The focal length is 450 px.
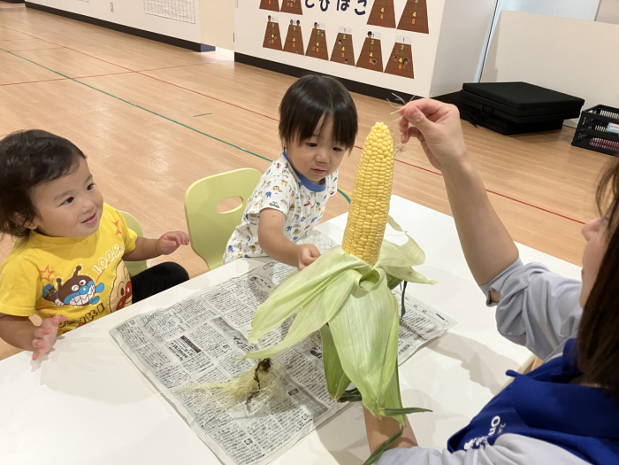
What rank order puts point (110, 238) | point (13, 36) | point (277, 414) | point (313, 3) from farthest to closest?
point (13, 36), point (313, 3), point (110, 238), point (277, 414)

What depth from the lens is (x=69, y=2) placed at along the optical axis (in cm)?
860

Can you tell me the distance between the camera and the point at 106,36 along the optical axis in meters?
7.47

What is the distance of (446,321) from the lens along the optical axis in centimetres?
99

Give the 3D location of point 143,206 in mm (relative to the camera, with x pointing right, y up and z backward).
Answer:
(-988, 153, -2656)

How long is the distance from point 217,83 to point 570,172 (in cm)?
385

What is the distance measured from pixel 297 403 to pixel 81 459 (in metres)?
0.34

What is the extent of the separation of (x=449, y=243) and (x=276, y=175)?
0.53m

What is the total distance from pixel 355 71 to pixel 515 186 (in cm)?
260

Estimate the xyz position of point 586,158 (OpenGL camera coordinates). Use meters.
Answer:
(2.34, 0.62, -3.76)

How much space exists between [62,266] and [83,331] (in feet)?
0.83

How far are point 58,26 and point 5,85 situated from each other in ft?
14.0

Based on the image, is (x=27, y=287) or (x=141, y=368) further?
(x=27, y=287)

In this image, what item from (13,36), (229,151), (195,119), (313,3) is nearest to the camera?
(229,151)

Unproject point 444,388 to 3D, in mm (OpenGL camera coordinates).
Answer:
(249, -288, -824)

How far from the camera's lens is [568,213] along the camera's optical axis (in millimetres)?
2869

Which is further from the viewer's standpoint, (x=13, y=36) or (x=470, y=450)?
(x=13, y=36)

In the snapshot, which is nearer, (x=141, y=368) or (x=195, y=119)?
(x=141, y=368)

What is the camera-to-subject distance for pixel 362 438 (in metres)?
0.73

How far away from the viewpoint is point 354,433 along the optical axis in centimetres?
74

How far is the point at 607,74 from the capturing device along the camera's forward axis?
13.3 ft

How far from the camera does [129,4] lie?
7.48 metres

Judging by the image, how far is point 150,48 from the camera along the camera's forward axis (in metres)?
6.86
